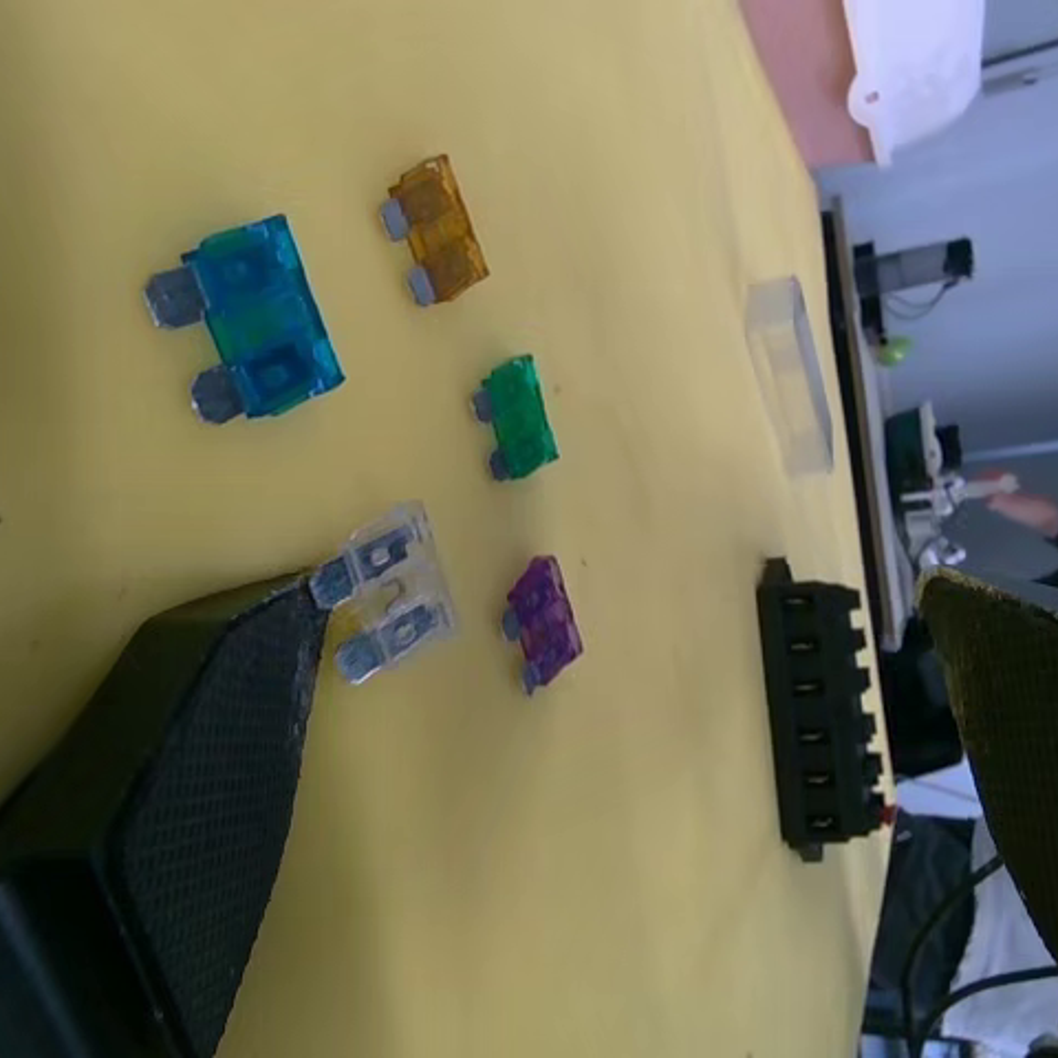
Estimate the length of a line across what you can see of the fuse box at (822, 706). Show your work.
Physical size ≈ 9.0 cm
Endpoints: (808, 581), (839, 843)
Size in pixels = √((839 − 808)² + (843 − 581)²) = 264 px
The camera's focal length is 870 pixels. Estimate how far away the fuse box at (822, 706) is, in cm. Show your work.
Depth = focal length × physical size / size in pixels = 870 × 9.0 / 264 = 29.7 cm
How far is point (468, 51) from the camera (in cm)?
15.0
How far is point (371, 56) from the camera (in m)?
0.122
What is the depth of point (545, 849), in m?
0.137
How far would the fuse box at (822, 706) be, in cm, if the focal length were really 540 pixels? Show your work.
Depth = focal length × physical size / size in pixels = 540 × 9.0 / 264 = 18.4 cm
